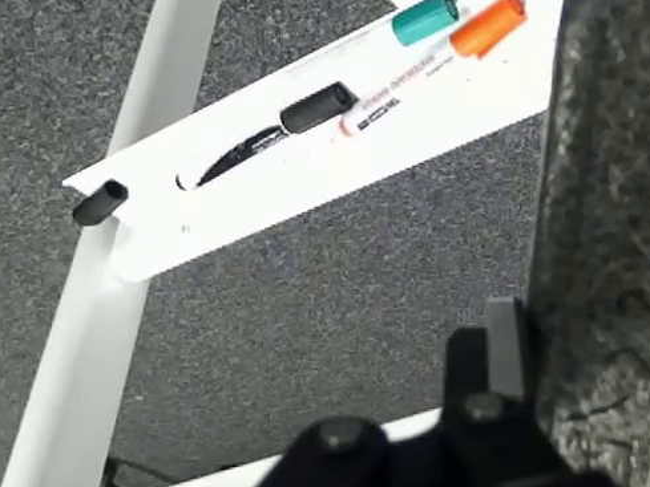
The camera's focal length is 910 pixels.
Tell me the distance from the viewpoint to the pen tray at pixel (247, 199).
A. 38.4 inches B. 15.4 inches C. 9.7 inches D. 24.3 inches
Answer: D
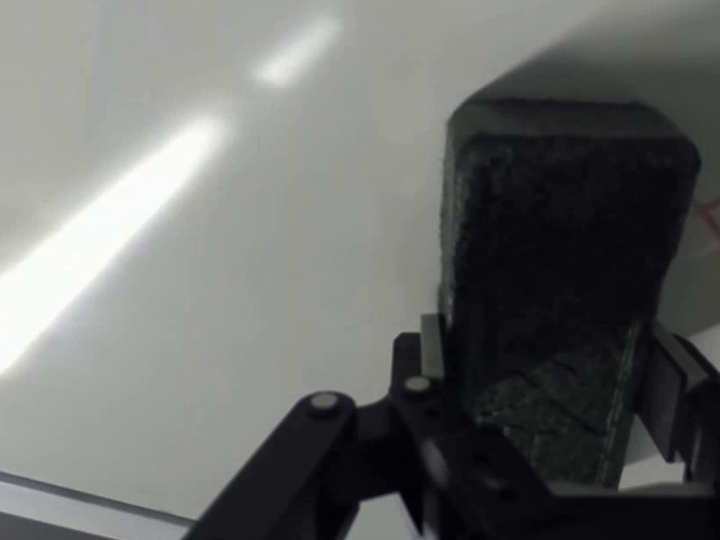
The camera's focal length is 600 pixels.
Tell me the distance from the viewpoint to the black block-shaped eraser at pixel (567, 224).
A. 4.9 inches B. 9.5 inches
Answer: A
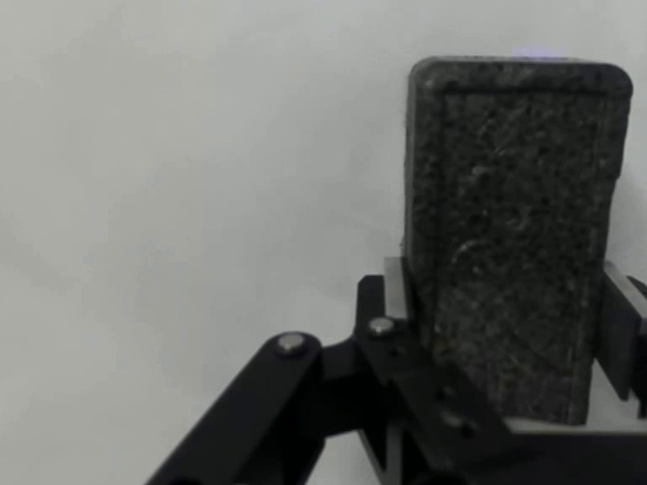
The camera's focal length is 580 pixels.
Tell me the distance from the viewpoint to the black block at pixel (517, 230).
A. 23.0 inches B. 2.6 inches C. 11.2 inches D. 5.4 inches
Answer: D
